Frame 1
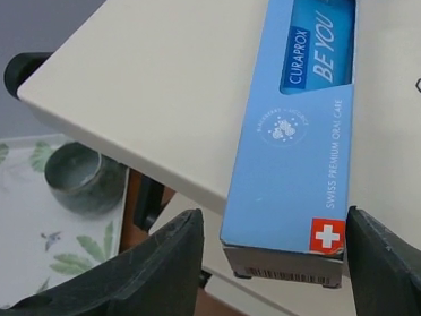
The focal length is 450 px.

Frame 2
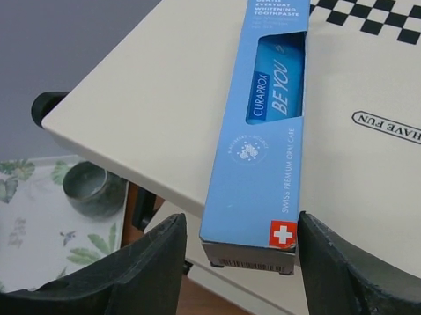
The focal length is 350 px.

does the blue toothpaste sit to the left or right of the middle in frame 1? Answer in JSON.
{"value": "right"}
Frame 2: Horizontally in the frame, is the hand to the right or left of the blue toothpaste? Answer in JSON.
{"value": "left"}
